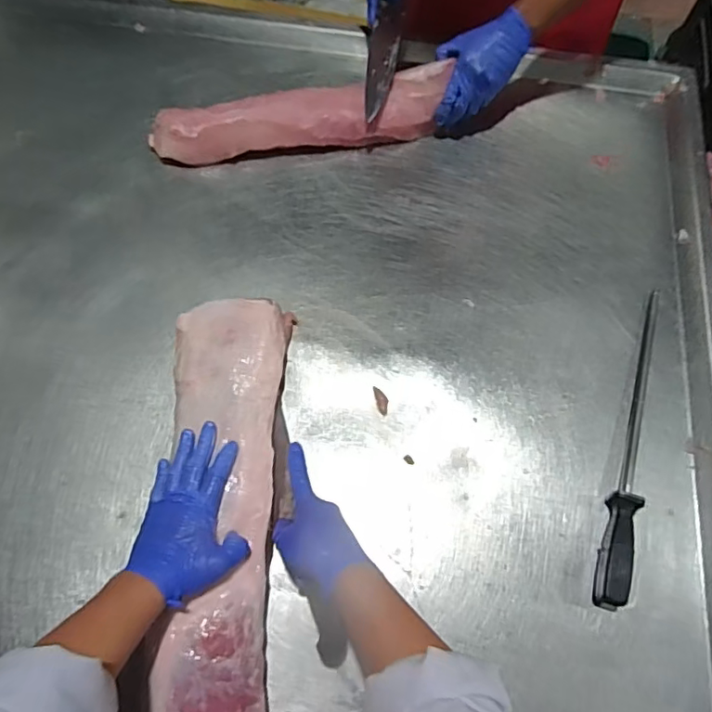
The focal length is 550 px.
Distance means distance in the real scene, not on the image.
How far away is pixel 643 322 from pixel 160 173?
0.732 meters

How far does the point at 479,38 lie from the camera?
2.601 ft

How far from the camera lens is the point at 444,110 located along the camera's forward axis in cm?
82.2

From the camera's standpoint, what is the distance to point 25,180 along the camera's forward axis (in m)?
0.840

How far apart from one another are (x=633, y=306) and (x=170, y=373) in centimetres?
62.4

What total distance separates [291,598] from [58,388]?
38.7 cm

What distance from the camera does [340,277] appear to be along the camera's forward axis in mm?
762

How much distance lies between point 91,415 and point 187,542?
0.800ft

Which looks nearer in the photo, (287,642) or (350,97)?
(287,642)

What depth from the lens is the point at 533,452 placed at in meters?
0.665

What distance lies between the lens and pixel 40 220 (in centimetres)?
81.2

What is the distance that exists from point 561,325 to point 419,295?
7.66 inches

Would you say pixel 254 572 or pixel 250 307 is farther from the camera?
pixel 250 307

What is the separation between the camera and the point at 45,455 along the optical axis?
65.5 centimetres

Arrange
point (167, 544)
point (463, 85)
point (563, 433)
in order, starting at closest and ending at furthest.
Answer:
point (167, 544)
point (563, 433)
point (463, 85)

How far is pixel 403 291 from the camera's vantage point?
0.753 meters

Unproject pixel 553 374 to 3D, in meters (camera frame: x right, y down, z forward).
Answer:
(0.257, 0.024, 0.704)

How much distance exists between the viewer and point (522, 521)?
24.91 inches

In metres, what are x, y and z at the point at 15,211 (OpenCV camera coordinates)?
(-0.496, -0.211, 0.815)

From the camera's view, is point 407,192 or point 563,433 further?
point 407,192

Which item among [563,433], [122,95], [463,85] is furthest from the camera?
[122,95]

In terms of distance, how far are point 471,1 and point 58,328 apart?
2.639ft

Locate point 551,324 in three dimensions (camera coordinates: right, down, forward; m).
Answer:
(0.263, -0.042, 0.730)
